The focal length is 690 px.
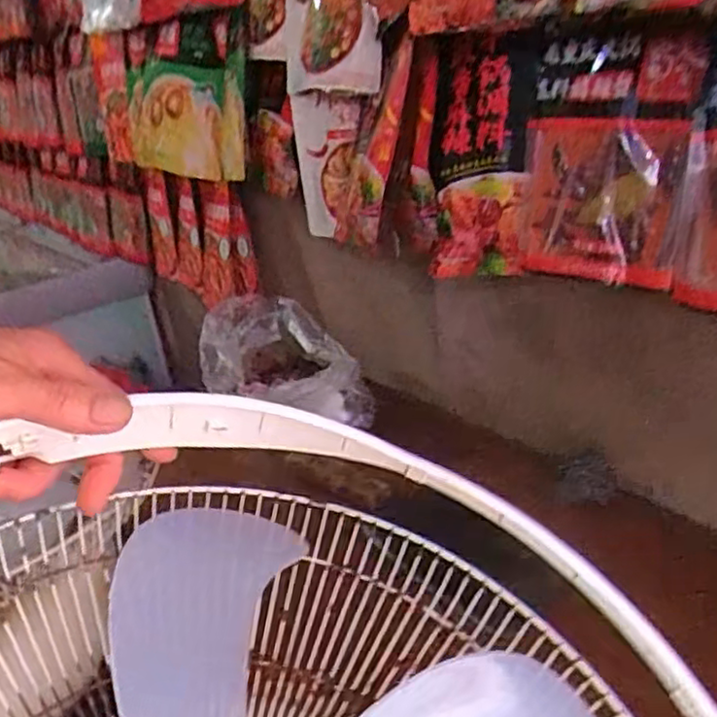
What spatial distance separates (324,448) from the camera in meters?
0.382

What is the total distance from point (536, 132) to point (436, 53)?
0.403ft

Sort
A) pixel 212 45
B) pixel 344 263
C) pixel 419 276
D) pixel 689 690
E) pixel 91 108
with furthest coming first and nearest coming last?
1. pixel 91 108
2. pixel 212 45
3. pixel 344 263
4. pixel 419 276
5. pixel 689 690

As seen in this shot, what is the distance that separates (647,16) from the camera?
0.494m

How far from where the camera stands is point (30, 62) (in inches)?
61.18

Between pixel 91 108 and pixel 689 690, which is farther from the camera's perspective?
pixel 91 108

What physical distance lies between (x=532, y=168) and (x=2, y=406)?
481 mm

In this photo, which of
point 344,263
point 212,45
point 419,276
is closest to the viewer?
point 419,276

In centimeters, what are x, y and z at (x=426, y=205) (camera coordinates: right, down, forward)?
(7.0, -15.7, 70.9)

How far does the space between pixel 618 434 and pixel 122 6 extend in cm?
95.9

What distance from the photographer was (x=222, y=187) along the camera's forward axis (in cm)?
108.2

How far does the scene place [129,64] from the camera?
4.052 feet

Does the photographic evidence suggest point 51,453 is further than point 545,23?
No

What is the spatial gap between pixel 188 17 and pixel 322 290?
1.522 ft

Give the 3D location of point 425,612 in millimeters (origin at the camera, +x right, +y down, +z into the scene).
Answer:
(41, 157, 427)

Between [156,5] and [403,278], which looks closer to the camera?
[403,278]

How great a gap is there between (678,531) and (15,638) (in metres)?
0.585

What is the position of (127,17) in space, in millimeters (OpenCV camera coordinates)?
(-356, -527, 1064)

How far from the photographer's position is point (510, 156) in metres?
0.625

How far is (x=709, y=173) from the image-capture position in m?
0.512

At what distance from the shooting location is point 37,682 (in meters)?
0.366

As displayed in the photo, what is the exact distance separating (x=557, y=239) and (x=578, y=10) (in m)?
0.177

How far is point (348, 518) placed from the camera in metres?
0.439
